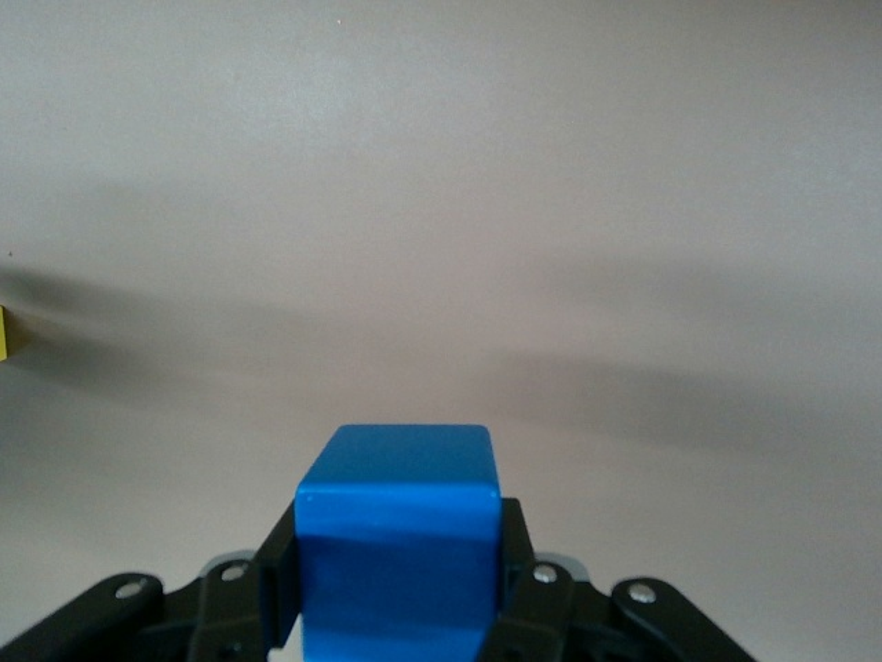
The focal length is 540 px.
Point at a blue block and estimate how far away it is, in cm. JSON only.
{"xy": [400, 502], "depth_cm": 12.8}
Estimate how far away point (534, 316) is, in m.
0.391
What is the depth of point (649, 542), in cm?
43.1
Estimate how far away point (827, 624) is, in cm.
43.0
